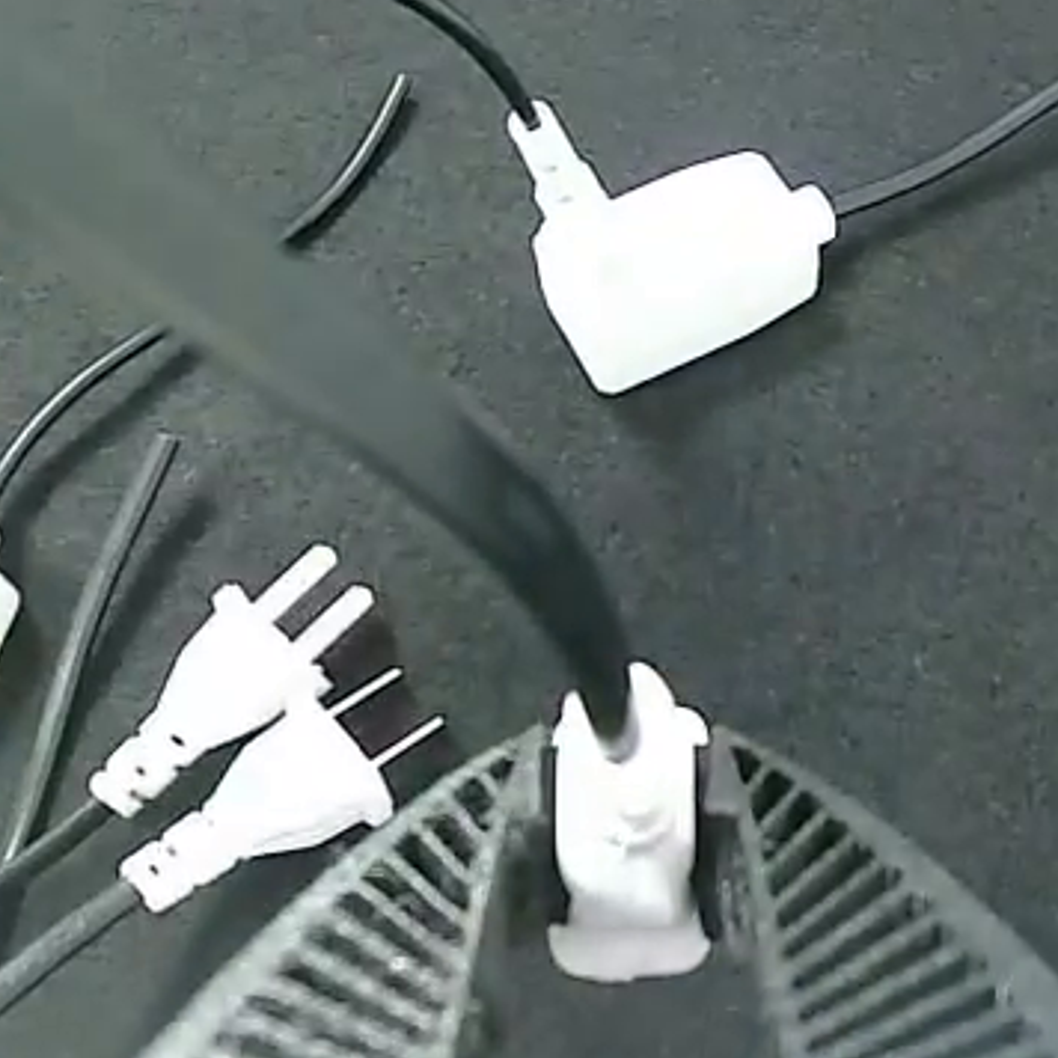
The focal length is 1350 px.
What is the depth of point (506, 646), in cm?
22.9
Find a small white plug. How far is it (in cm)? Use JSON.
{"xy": [242, 670], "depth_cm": 21.5}
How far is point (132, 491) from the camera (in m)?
0.244
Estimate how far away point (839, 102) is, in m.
0.282
